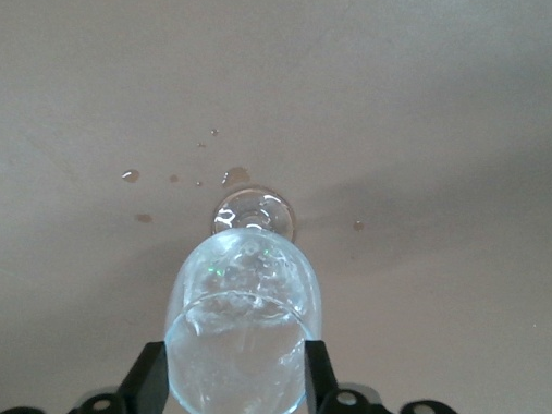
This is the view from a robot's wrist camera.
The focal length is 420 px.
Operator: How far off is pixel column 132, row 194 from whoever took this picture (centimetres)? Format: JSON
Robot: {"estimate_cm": 35.6}
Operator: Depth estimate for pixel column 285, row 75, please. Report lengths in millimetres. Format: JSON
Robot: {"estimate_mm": 334}
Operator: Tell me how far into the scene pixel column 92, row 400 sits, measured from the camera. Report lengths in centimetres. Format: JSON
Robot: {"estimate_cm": 11.3}
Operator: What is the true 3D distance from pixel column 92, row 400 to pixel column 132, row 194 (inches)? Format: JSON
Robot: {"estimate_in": 10.3}
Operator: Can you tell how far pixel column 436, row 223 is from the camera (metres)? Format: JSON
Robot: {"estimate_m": 0.362}
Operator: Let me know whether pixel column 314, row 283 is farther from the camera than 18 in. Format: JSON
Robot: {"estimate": false}
